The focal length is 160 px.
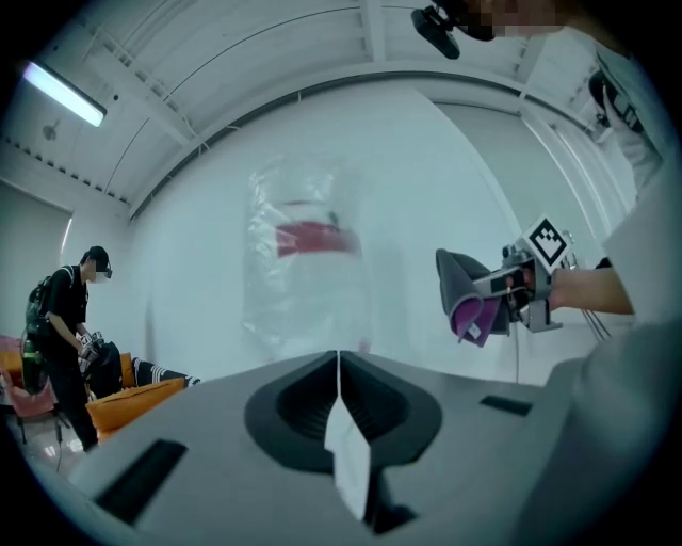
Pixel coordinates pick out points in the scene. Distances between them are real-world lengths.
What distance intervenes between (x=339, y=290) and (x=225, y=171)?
141.8cm

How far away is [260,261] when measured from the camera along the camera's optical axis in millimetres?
260

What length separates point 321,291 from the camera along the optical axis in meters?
0.247

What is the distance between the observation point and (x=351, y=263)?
0.288 metres

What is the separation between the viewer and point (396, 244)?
63.0 cm

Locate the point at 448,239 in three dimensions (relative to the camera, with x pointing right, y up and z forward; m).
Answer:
(0.445, 0.139, 0.588)

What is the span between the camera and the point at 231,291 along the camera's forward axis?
749mm

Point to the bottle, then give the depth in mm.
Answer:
[304, 256], 249 mm

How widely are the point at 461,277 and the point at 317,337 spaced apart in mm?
226

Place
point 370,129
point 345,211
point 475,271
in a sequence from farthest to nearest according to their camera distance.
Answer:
point 370,129
point 345,211
point 475,271

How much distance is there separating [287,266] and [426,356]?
605 mm

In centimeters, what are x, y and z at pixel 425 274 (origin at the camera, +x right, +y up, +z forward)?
(33.3, -0.6, 58.7)

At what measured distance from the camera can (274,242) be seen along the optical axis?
0.253m

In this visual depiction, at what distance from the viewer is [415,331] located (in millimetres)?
561

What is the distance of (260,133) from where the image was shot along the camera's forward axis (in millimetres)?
982

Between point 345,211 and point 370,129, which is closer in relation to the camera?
point 345,211

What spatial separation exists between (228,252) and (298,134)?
898mm

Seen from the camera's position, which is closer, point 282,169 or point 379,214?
point 282,169
